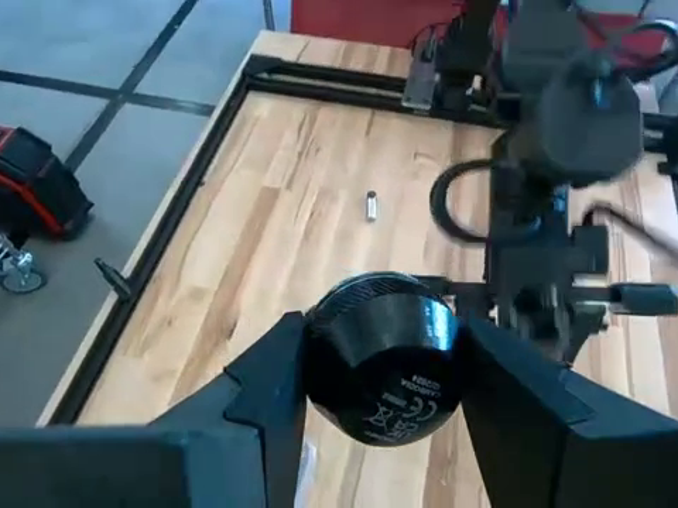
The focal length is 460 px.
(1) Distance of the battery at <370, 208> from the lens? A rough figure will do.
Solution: 0.69m.
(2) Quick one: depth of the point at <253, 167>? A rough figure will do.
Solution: 0.74m.
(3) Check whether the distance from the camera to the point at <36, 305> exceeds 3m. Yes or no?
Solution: No.
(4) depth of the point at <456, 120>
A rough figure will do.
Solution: 0.79m.
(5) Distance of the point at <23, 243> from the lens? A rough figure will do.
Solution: 1.52m.
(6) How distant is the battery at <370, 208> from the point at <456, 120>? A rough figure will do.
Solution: 0.25m.
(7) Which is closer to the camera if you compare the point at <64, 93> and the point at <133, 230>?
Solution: The point at <133, 230>.
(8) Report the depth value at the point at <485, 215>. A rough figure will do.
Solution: 0.68m.
